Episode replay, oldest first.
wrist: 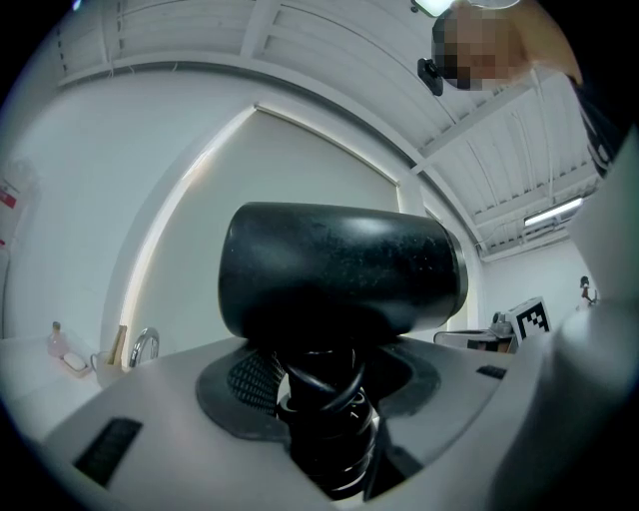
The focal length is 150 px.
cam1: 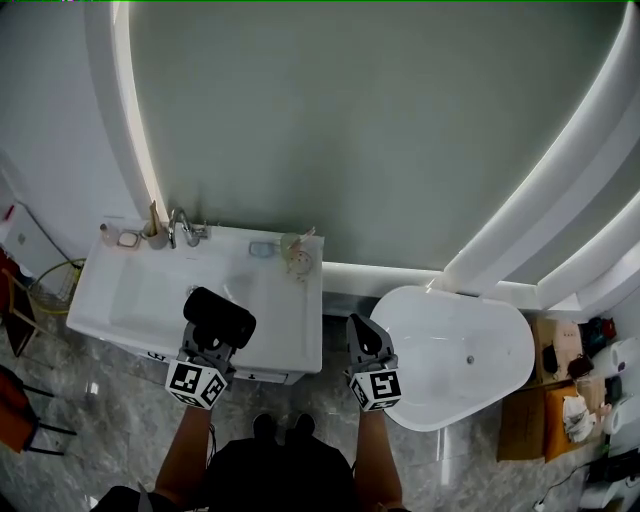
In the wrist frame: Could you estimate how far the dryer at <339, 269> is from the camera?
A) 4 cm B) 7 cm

B

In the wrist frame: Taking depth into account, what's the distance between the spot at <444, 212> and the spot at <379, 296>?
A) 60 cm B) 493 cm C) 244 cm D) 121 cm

C

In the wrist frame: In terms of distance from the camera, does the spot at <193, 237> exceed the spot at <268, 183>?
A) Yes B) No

B

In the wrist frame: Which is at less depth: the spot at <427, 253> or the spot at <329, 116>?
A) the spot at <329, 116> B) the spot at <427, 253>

B

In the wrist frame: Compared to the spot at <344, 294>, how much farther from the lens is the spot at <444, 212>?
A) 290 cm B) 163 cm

B

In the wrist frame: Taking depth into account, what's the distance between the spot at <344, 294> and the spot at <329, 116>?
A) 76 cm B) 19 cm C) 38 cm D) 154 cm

D

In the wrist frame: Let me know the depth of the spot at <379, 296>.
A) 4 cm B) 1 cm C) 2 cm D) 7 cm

D

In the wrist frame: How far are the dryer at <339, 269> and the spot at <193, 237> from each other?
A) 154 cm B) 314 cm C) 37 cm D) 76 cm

D

